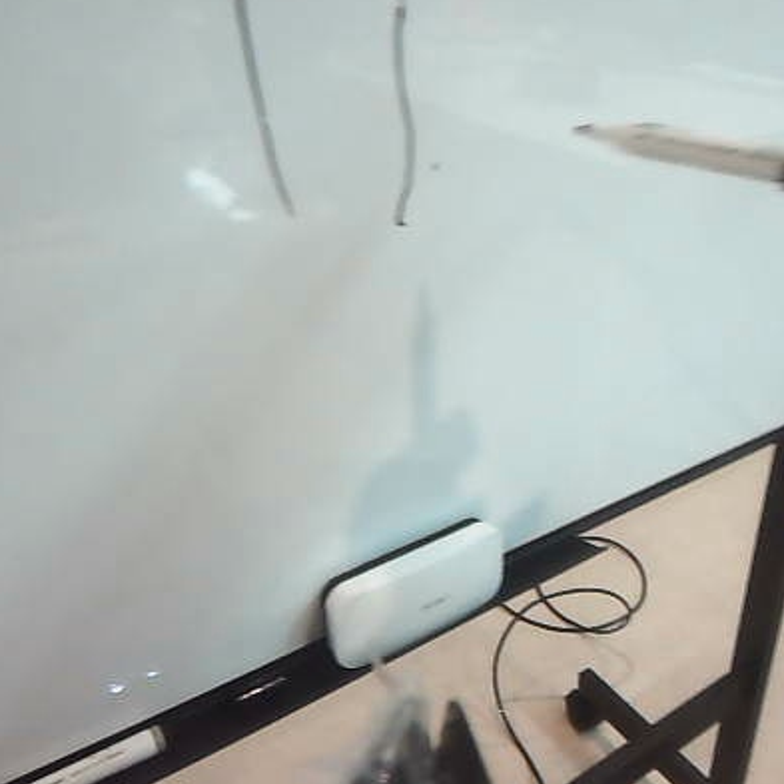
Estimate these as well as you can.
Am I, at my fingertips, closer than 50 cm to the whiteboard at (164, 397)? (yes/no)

Yes

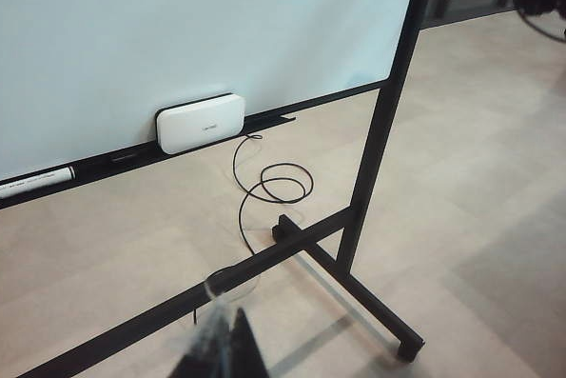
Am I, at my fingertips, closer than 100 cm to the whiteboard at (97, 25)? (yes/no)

Yes

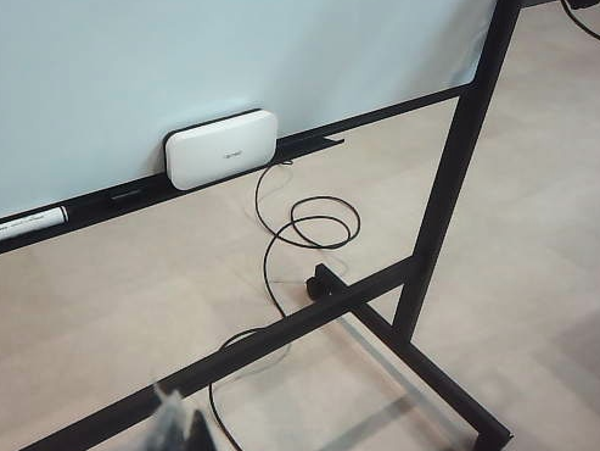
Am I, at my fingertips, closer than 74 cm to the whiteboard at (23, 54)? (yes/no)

Yes

